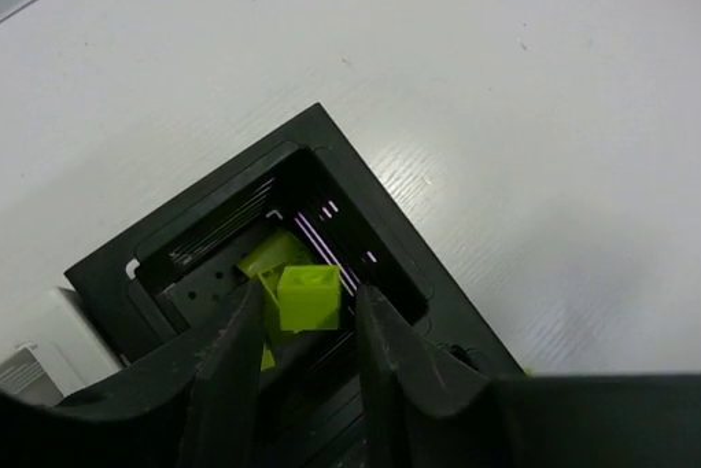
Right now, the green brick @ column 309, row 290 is 0.5 inches from the gripper tips.
